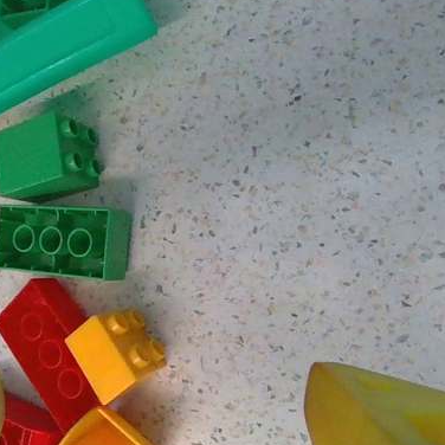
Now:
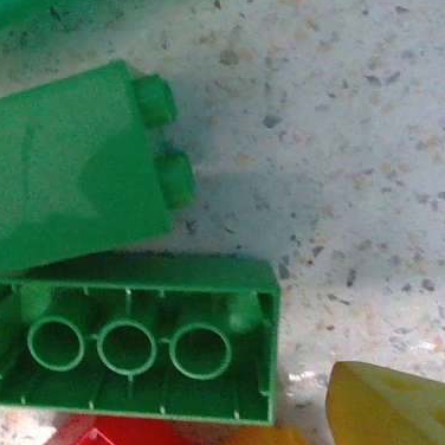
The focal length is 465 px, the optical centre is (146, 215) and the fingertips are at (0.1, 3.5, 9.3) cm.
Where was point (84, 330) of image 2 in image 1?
[35, 231]
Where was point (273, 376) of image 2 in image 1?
[107, 254]
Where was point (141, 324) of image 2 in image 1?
[57, 228]
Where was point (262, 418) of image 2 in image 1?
[100, 276]
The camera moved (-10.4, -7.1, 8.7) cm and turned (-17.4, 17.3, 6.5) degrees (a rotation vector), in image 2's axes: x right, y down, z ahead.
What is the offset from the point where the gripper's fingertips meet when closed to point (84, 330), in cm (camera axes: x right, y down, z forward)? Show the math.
In image 1: (35, 231)
Lens distortion: small
Corrected for the turn = (35, 231) rotated by (17.4, -17.3, -6.5) degrees = (-144, 102)
Disparity in x = -144 - 84 = -228 px
Pixels from centre = -144 - 146 = -290 px
Depth = (focal length * move right - pixels from centre * move ahead) / disparity = (465 * (-10.4) - (-290) * 8.7) / (-228) = (-4836 - (-2523)) / (-228) = -2313 / (-228) = 10.1 cm
Right of the camera = (x - centre x) * depth / focal length = (84 - 146) * 10.1 / 465 = -1.3 cm
Down from the camera = (y - centre y) * depth / focal length = (330 - 215) * 10.1 / 465 = 2.5 cm
From the fingertips = (right, down, depth) - fingertips = (-1.3, 2.5, 10.1) - (0.1, 3.5, 9.3) = (-1.4, -1.0, 0.8) cm
Would the fingertips close on that exact spot? maybe
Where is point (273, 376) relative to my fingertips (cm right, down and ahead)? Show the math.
In image 1: (107, 254)
Lens distortion: small
Corrected for the turn = (107, 254) rotated by (17.4, -17.3, -6.5) degrees = (-49, 121)
Disparity in x = -49 - 273 = -322 px
Pixels from centre = -49 - 146 = -195 px
Depth = (focal length * move right - pixels from centre * move ahead) / disparity = (465 * (-10.4) - (-195) * 8.7) / (-322) = (-4836 - (-1696.5)) / (-322) = -3139.5 / (-322) = 9.8 cm
Right of the camera = (x - centre x) * depth / focal length = (273 - 146) * 9.8 / 465 = 2.7 cm
Down from the camera = (y - centre y) * depth / focal length = (376 - 215) * 9.8 / 465 = 3.4 cm
From the fingertips = (right, down, depth) - fingertips = (2.7, 3.4, 9.8) - (0.1, 3.5, 9.3) = (2.6, -0.1, 0.5) cm
Would the fingertips close on that exact spot? maybe
